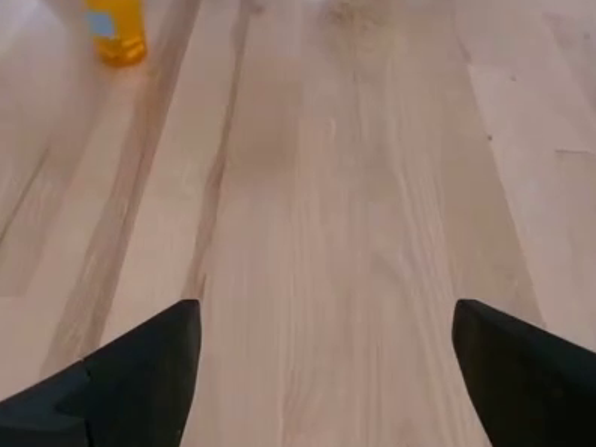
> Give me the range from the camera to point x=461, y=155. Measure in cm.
35.0 cm.
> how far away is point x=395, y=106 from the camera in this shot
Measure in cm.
37.7 cm.
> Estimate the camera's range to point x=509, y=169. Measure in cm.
34.5 cm.
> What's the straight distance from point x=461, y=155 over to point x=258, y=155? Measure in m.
0.143 m.
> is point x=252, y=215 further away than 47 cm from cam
Nope.
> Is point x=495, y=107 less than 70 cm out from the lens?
Yep.
